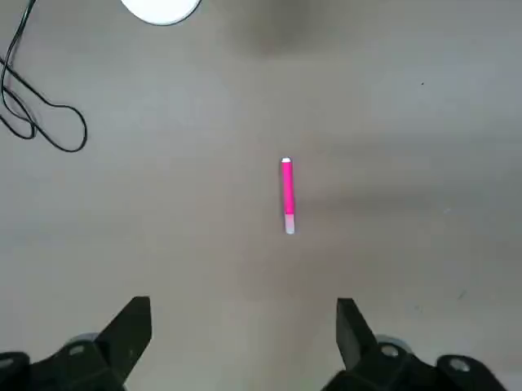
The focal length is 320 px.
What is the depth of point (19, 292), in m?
0.602
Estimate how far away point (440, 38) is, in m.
0.494
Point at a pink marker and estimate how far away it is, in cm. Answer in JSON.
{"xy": [287, 196], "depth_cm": 54.6}
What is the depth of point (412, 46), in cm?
49.7
